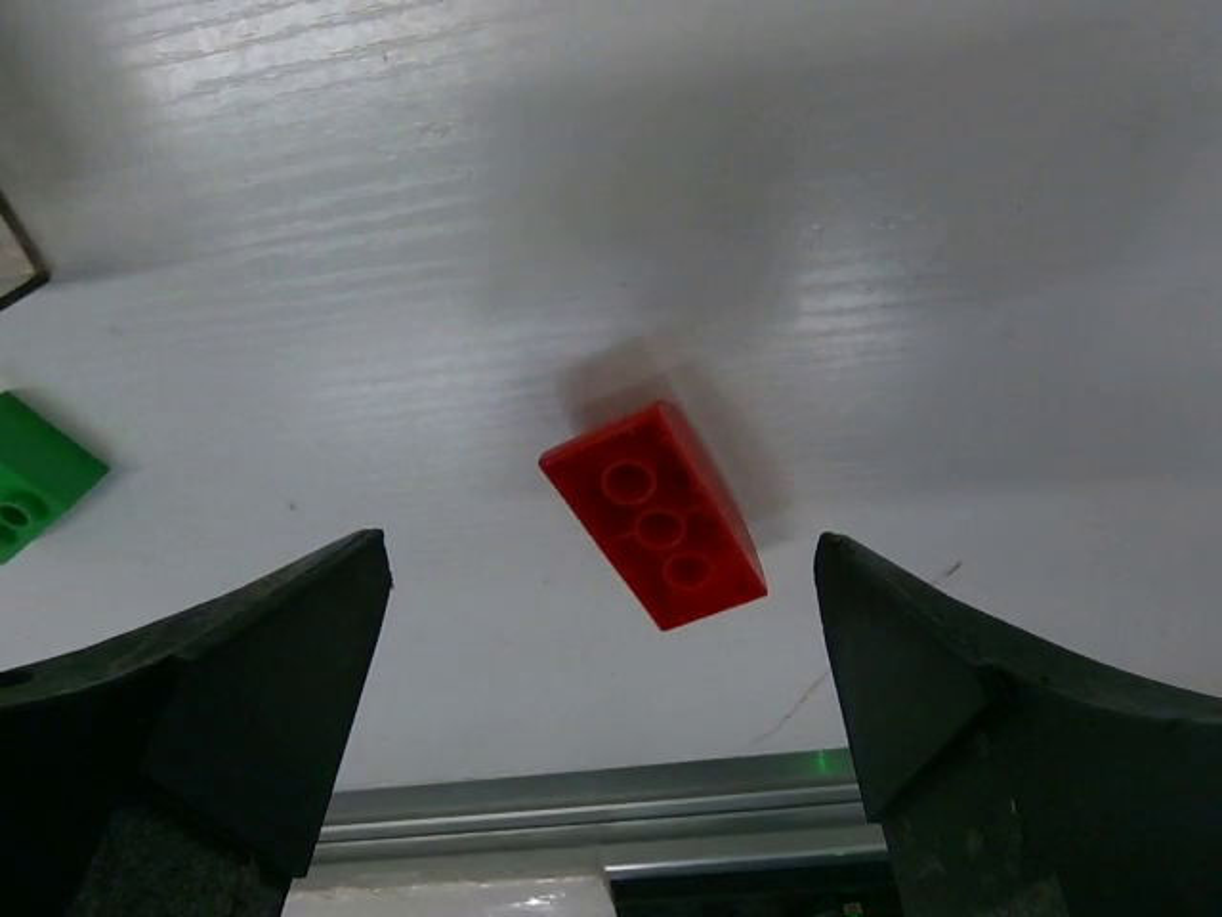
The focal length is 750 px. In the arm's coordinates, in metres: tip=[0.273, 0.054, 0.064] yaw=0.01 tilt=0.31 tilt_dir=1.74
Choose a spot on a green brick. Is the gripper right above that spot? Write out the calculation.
Green brick: pixel (48, 472)
Going straight down, the gripper lands at: (611, 459)
Offset right in the picture ≈ -0.148 m
Offset up in the picture ≈ -0.013 m
Picture right, in the arm's axes = (cos(yaw), sin(yaw)) = (cos(0.01), sin(0.01)) = (1.000, 0.010)
Picture up, in the arm's axes = (-sin(yaw), cos(yaw)) = (-0.010, 1.000)
Move = offset right * picture right + offset up * picture up = -0.148 * (1.000, 0.010) + (-0.013) * (-0.010, 1.000) = (-0.148, -0.014) m
Target = tip + move = (0.273, 0.054) + (-0.148, -0.014) = (0.125, 0.040) m
Length of the move = sqrt((-0.148)^2 + (-0.014)^2) = 0.149 m
Lined up (within 0.02 m)? 0.149 >= 0.02, so no
